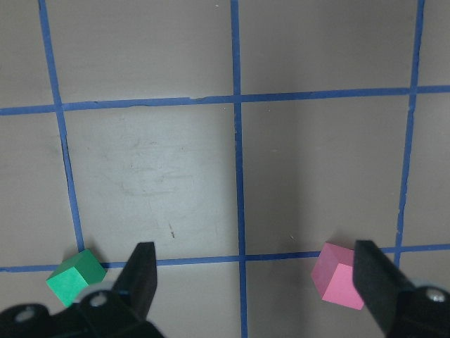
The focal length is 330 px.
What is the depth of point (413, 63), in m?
0.435
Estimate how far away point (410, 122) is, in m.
0.455
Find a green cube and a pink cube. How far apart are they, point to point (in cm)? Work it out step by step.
Green cube: at (72, 277), depth ≈ 45.1 cm
Pink cube: at (337, 283), depth ≈ 44.8 cm
Difference across the image ≈ 36.3 cm
Depth difference = 45.1 − 44.8 = 0.3 cm
Total distance = √(difference across the image² + depth difference²) = √(36.3² + 0.3²) = 36.3 cm
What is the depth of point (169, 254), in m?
0.495
